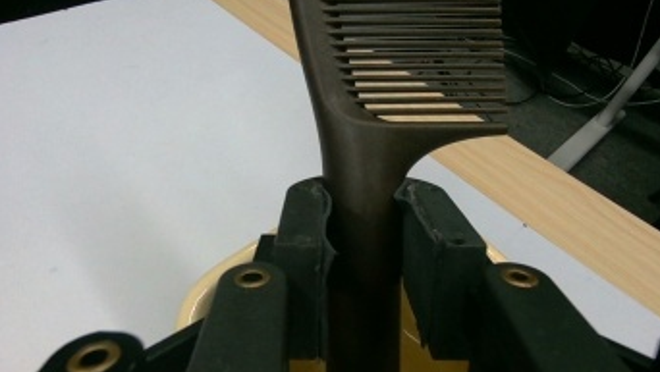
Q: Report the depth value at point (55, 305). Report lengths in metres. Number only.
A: 0.201
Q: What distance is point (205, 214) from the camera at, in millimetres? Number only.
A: 246
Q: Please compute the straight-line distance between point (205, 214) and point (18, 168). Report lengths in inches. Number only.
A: 4.7
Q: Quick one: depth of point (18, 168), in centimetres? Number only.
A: 25.3
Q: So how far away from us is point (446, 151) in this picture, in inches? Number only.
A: 13.0
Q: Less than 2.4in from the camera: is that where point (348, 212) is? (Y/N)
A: N.
